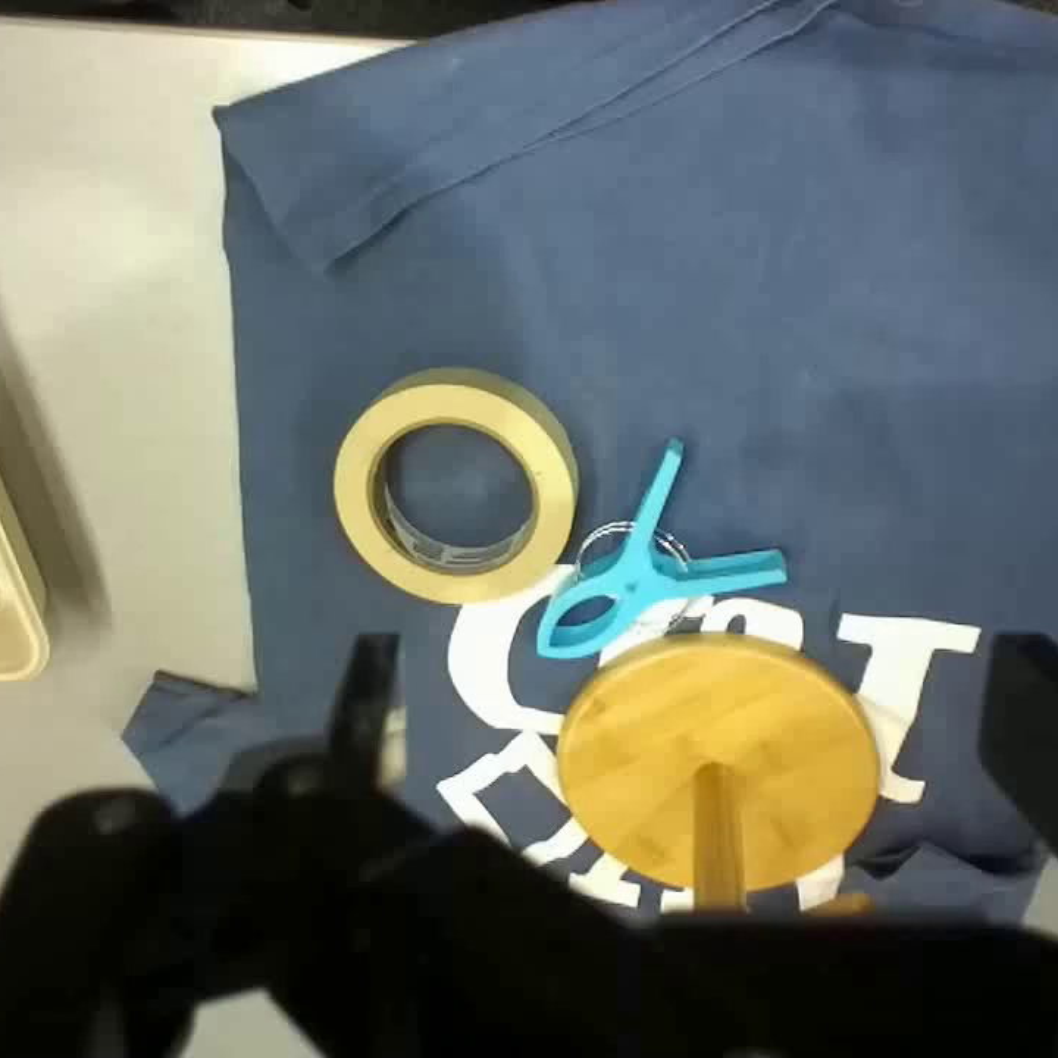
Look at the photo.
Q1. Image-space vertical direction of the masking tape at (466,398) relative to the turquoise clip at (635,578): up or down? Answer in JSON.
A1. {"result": "up"}

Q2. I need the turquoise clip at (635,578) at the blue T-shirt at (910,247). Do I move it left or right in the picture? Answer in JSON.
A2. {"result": "right"}

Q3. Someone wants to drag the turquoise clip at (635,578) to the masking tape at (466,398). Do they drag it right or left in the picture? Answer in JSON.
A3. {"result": "left"}

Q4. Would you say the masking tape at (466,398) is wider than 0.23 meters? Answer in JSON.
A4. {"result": false}

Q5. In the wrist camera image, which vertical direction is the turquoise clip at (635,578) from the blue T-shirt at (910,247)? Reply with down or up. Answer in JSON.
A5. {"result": "down"}

